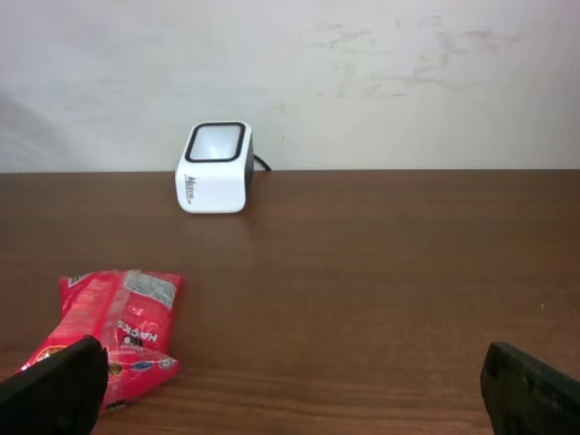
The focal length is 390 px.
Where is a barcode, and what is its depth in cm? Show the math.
Position in the image: (144, 284)
Edge pixels: (127, 275), (173, 297)
Size in pixels = √((173 − 127)² + (297 − 275)²) = 51 px
True size ≈ 4.3 cm
Depth = focal length × true size ÷ size in pixels = 390 × 4.3 ÷ 51 = 32.9 cm
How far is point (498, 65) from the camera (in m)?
0.533
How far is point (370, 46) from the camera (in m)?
0.537
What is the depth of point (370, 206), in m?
0.514
